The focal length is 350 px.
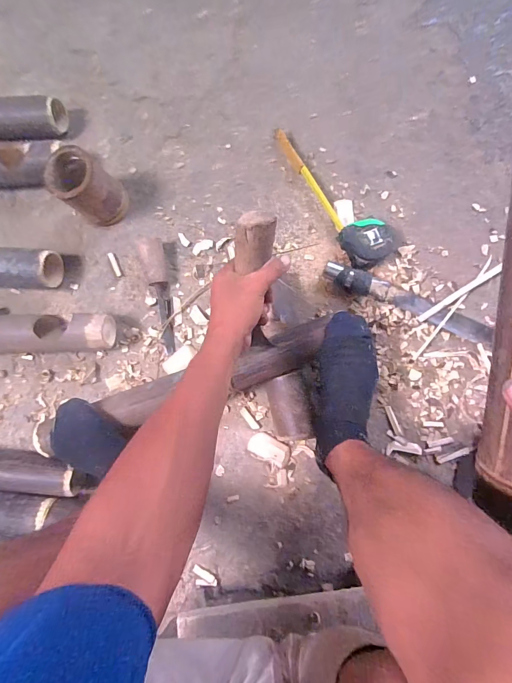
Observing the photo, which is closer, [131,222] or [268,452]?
[268,452]

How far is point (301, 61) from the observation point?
0.686 metres

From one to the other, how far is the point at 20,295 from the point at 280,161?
21.56 inches

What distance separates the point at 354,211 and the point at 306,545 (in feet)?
1.889

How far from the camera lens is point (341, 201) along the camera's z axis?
641mm

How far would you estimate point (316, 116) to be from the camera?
2.146 feet

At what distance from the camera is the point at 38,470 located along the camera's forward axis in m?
0.573

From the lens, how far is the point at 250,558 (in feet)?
1.896

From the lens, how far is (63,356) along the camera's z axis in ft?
2.134

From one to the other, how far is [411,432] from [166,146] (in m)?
0.670

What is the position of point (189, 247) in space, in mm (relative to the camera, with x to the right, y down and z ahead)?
(-123, -174, 652)

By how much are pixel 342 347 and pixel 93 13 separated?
82.7 cm

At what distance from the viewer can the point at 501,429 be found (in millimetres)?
274

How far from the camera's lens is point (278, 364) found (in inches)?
21.13

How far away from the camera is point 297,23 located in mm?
697

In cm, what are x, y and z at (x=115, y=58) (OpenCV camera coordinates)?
(-27.8, -55.8, 70.0)

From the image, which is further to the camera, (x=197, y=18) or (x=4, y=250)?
(x=197, y=18)

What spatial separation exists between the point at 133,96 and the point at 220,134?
0.181 metres

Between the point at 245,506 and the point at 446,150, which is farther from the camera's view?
the point at 446,150

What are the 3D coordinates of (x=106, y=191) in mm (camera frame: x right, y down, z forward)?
(-251, -252, 593)

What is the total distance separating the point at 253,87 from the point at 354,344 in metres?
0.539
